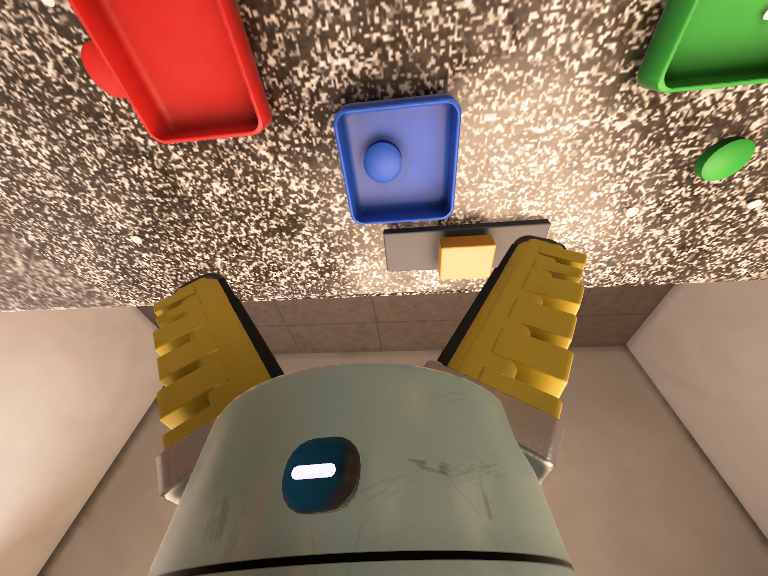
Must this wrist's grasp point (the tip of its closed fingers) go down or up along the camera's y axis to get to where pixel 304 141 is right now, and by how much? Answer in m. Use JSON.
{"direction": "up", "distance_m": 0.120}

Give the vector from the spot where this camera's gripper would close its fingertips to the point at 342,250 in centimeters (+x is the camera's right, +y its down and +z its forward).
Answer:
(-3.9, -4.0, 18.4)

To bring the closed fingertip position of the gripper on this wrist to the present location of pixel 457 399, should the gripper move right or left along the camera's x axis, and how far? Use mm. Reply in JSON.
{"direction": "right", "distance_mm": 18}

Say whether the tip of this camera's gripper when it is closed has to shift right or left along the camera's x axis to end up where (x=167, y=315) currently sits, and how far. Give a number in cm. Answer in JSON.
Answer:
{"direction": "left", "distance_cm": 6.5}

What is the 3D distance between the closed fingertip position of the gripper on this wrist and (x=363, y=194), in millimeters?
161

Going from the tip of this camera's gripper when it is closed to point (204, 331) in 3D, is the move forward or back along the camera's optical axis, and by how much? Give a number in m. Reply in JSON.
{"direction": "back", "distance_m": 0.036}

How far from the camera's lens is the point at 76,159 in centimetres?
24.7

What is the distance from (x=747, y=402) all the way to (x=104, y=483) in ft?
10.362

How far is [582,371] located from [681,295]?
0.643 m

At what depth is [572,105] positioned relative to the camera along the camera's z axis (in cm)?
20.5

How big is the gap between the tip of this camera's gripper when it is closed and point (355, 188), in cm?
16.0

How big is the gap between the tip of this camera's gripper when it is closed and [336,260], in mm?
202

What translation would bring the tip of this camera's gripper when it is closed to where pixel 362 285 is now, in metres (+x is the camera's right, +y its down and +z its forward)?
(-0.020, -0.002, 0.218)

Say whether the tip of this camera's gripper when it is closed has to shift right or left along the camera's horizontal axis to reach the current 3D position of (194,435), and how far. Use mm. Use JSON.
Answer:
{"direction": "left", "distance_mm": 32}

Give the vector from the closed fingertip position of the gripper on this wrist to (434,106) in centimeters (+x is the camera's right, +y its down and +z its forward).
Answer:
(4.4, -13.4, 8.8)

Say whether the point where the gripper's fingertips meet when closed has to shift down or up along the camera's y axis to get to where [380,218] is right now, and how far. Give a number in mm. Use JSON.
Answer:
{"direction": "up", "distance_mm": 62}

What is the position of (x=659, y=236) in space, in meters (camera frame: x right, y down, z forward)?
(0.275, -0.051, 0.275)

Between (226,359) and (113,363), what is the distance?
2218 millimetres

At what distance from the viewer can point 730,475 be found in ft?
4.074

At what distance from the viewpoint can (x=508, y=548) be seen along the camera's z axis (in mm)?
32
